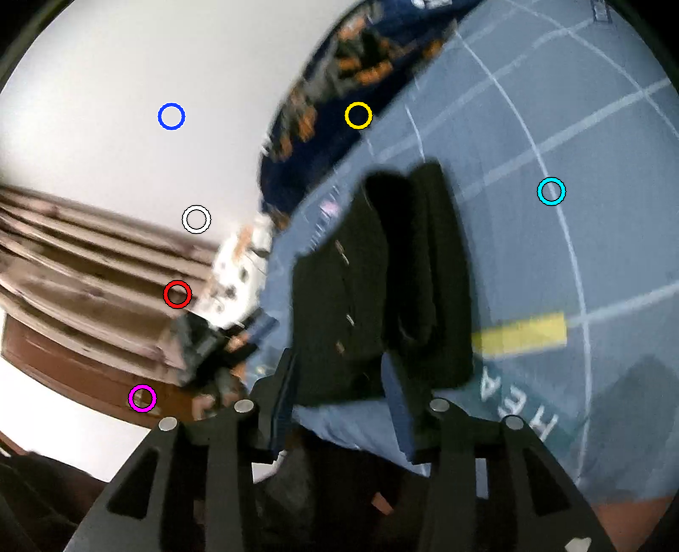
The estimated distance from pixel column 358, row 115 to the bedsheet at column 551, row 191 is 37 cm.
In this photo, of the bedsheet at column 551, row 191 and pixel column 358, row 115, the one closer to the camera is the bedsheet at column 551, row 191.
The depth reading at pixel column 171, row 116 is 55 cm.
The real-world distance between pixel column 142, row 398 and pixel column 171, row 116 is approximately 121 cm.
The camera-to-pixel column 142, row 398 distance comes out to 93 cm.
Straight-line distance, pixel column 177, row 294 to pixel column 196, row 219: 36 cm.
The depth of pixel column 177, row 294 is 107 cm.
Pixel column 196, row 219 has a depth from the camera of 104 cm.
